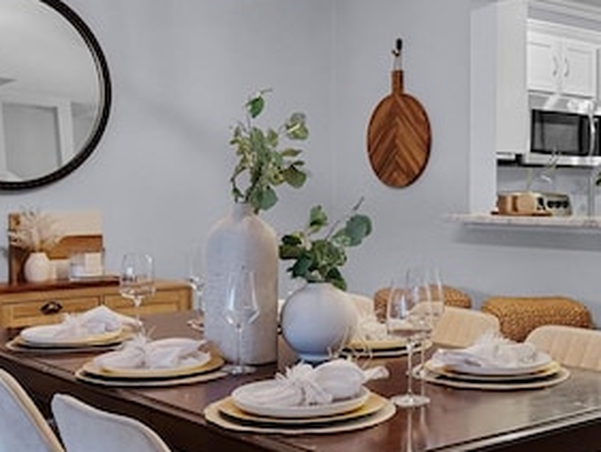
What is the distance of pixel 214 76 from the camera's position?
4.87 meters

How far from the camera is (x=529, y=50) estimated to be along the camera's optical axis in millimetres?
5867

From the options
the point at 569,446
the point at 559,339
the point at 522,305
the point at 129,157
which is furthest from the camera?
the point at 129,157

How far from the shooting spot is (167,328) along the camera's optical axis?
3.11m

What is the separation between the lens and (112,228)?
4.60 metres

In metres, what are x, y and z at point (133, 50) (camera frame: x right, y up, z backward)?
(-0.73, 0.77, -4.62)

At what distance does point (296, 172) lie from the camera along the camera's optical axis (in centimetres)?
245

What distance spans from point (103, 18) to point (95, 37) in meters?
0.11

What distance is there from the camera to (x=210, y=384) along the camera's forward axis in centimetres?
232

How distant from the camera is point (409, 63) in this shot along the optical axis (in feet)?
15.7

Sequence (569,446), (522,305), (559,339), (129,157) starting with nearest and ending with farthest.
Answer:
1. (569,446)
2. (559,339)
3. (522,305)
4. (129,157)

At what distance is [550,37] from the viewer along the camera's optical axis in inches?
235

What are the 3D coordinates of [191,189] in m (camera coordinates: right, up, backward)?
(-0.49, 0.17, -4.83)

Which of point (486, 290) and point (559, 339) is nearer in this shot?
point (559, 339)

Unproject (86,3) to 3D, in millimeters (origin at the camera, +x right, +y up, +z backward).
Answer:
(-906, 951, -4489)

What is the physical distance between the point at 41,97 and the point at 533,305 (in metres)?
2.16

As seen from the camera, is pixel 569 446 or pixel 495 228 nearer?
pixel 569 446

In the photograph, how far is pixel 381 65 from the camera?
4.95 m

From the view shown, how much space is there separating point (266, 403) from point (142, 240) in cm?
282

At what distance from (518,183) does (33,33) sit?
120 inches

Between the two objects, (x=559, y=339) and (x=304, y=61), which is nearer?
(x=559, y=339)

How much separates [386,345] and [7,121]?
224 centimetres

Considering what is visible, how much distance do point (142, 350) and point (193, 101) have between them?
250cm
